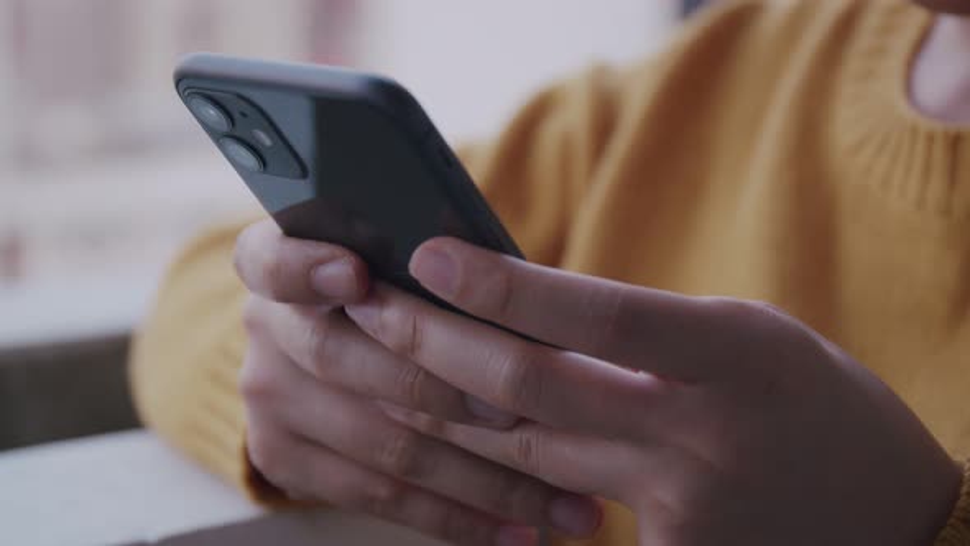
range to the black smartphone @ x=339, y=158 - 43.3cm
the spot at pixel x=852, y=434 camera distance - 43.2cm
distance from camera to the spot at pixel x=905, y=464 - 44.2cm
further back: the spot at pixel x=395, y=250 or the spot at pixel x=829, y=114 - The spot at pixel x=829, y=114
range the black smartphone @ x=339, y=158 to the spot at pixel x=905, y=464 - 17.3cm
